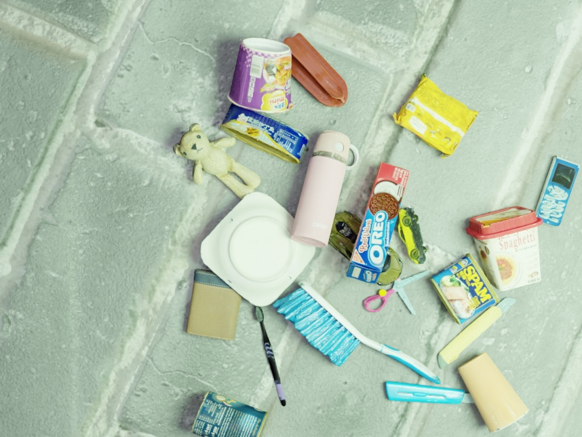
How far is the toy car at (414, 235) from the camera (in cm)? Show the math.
Edges: (403, 207), (419, 264)
Real span across the view ≈ 10.5 cm
Span in pixels = √((419 − 403)² + (264 − 207)²) = 59 px
Focal length ≈ 620 px
Distance = focal length × real span / span in pixels = 620 × 10.5 / 59 = 110.3 cm
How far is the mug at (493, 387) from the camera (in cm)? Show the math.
Edges: (470, 359), (511, 424)
Real span across the view ≈ 13.5 cm
Span in pixels = √((511 − 470)² + (424 − 359)²) = 77 px
Distance = focal length × real span / span in pixels = 620 × 13.5 / 77 = 108.7 cm
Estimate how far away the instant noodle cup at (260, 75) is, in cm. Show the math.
Edges: (260, 38), (260, 112)
Real span across the view ≈ 12.4 cm
Span in pixels = 112 − 38 = 74 px
Distance = focal length × real span / span in pixels = 620 × 12.4 / 74 = 103.9 cm
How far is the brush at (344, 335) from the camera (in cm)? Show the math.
Edges: (298, 284), (440, 382)
Real span across the view ≈ 30.3 cm
Span in pixels = √((440 − 298)² + (382 − 284)²) = 173 px
Distance = focal length × real span / span in pixels = 620 × 30.3 / 173 = 108.6 cm
